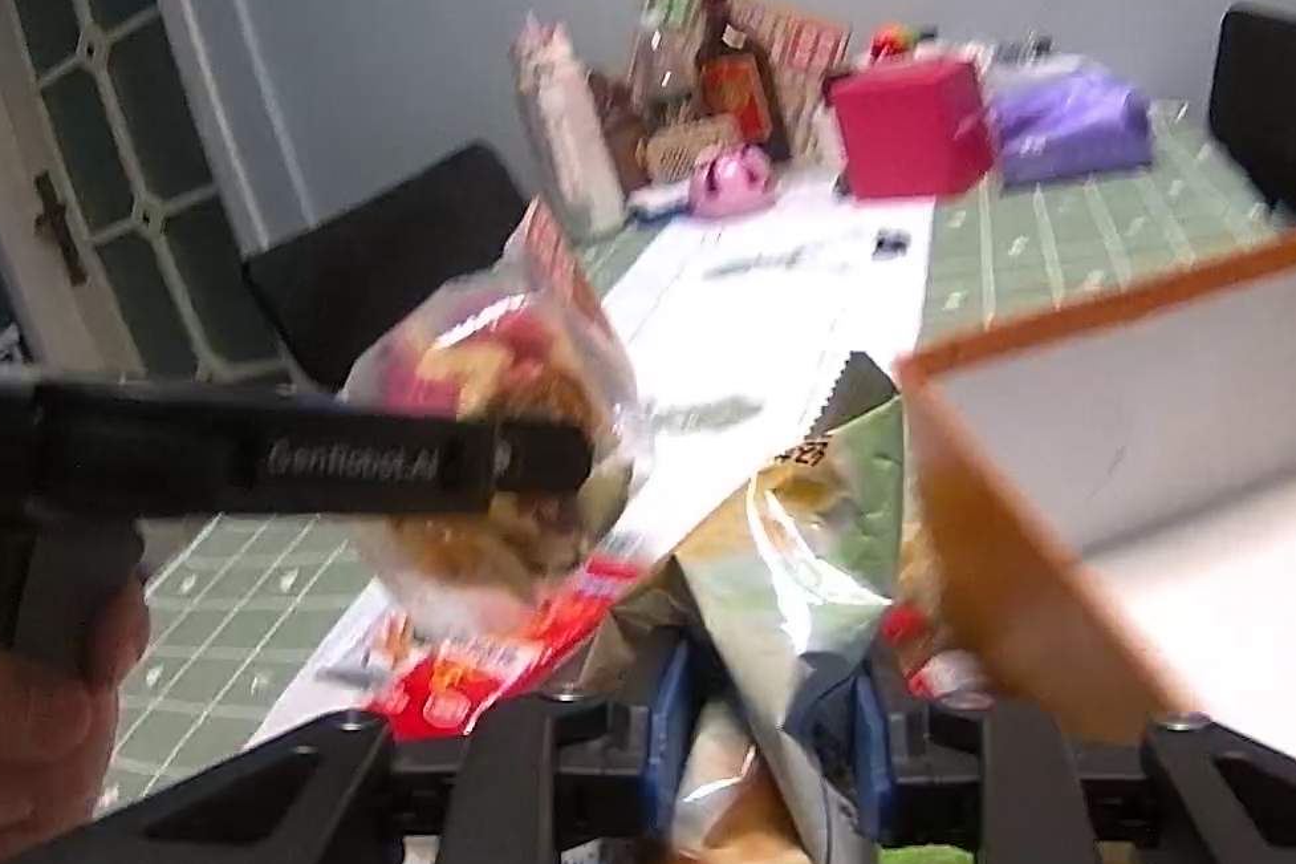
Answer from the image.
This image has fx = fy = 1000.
Width-wise, the pink box comes in at 141 mm.
Measured from the camera, the pink box is 890 mm away.
